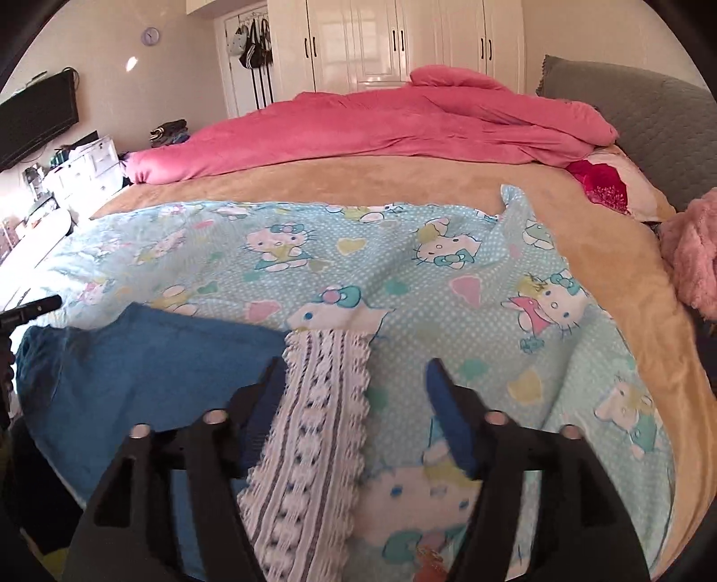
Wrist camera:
1. How far would I have to move to get from the surface at (448, 383) to the surface at (329, 175) in a straight line? (Unit: metres) Roughly is fine. Format: JSON
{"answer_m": 0.53}
2. How far off is the surface at (200, 93) from whoever took this picture? (Unit: metres) Roughly is fine. Format: JSON
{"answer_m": 2.07}
3. What's the depth of the surface at (484, 393) in this frame? (Unit: metres) Roughly is fine. Format: JSON
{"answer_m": 0.17}
4. Find the real distance, not the image one, between the surface at (236, 246) and the surface at (584, 367). (Unit: metres) Roughly is fine. Format: JSON
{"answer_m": 0.42}
5. Let me check the distance from the surface at (290, 92) to the surface at (200, 93). (Unit: metres) Roughly is fine. Format: JSON
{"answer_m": 1.15}
6. Please report the distance between the lens and the surface at (290, 92). (Unit: metres) Roughly is fine. Format: JSON
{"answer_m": 2.05}
